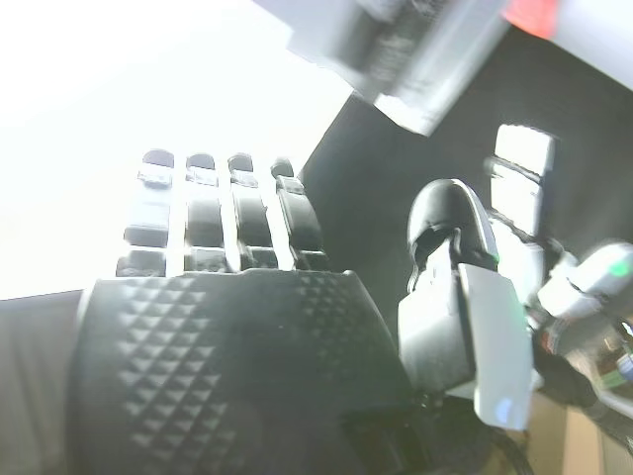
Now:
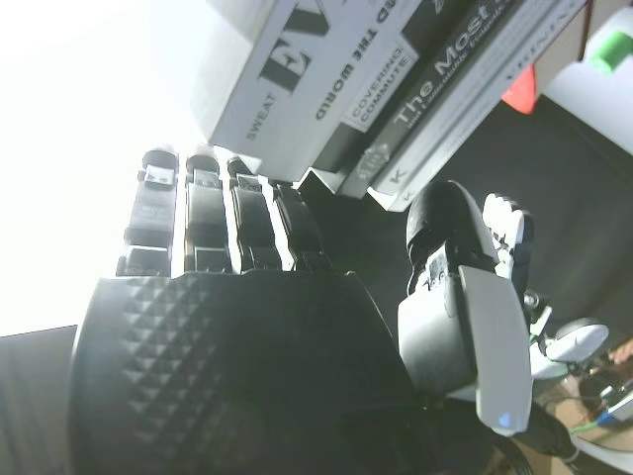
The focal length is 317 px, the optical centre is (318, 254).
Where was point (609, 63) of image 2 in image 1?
out of view
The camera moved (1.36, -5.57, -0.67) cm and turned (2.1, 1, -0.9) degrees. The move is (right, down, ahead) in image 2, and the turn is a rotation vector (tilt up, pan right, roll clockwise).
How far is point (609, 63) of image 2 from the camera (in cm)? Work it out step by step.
Match in image 1: out of view, so can't triangulate
Estimated depth ≈ 27.5 cm
